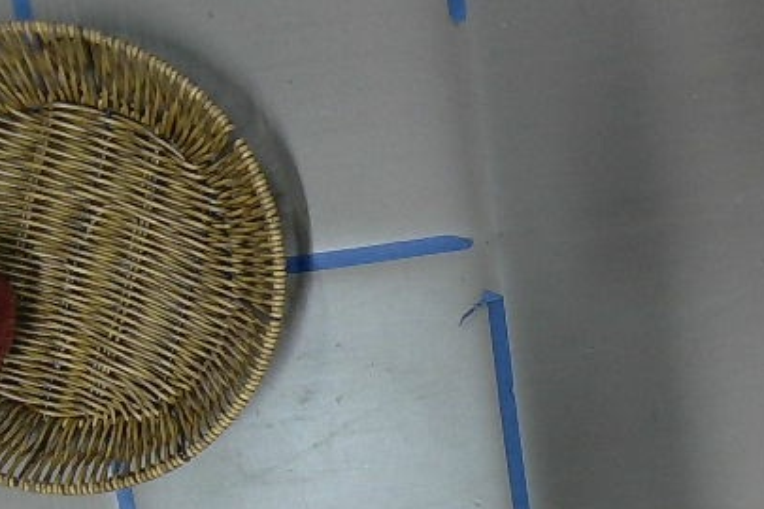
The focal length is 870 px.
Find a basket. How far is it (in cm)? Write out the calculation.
Location: (40, 146)
Opposite edges: (78, 27), (78, 492)
Span in the image = 492 − 27 = 465 px
Actual span ≈ 24.8 cm
Depth = focal length × actual span / span in the image = 870 × 24.8 / 465 = 46.4 cm
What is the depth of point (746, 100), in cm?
49.6
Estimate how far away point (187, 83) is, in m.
0.449
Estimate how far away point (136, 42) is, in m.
0.485
